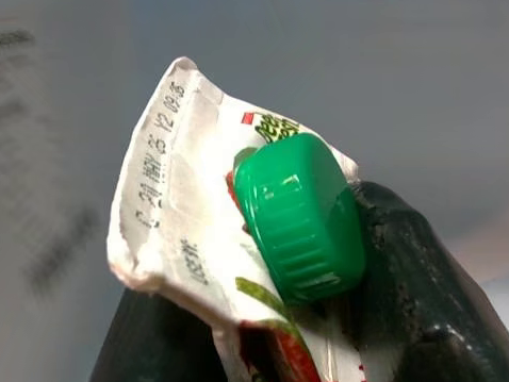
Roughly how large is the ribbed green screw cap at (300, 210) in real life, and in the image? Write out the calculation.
True size ≈ 2.7 cm
Edge pixels: (275, 143), (331, 294)
Size in the image = √((331 - 275)² + (294 - 143)²) = 161 px
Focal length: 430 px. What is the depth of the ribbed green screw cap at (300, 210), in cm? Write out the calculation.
Depth = focal length × true size / size in the image = 430 × 2.7 / 161 = 7.2 cm
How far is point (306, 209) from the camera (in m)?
0.07
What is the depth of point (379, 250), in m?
0.07
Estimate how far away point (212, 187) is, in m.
0.07
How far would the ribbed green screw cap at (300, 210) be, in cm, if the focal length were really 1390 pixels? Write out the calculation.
Depth = focal length × true size / size in the image = 1390 × 2.7 / 161 = 23.3 cm
